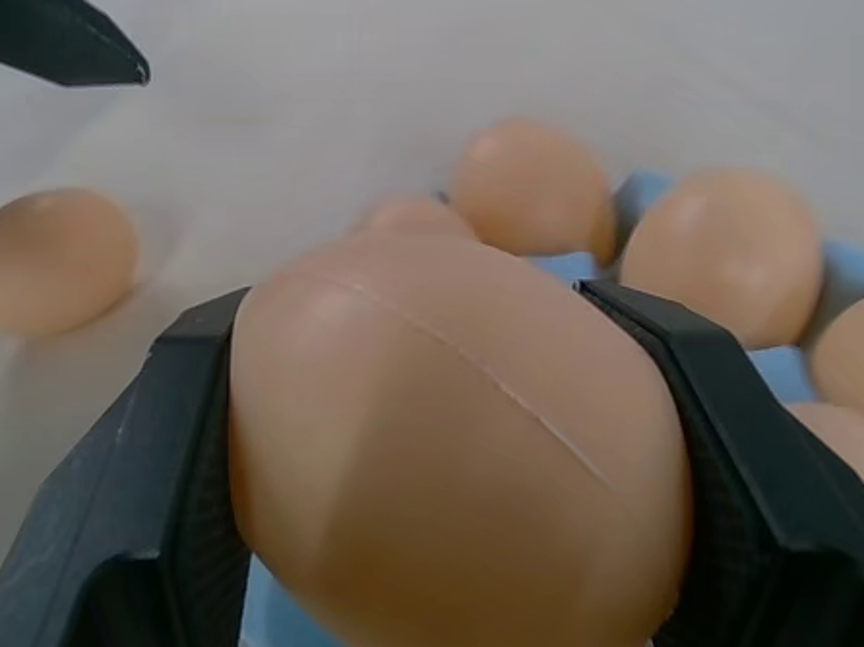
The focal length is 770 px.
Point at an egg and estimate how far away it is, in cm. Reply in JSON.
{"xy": [460, 469], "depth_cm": 6.1}
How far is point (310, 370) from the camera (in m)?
0.067
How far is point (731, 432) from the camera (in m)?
0.064
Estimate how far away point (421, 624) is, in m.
0.063
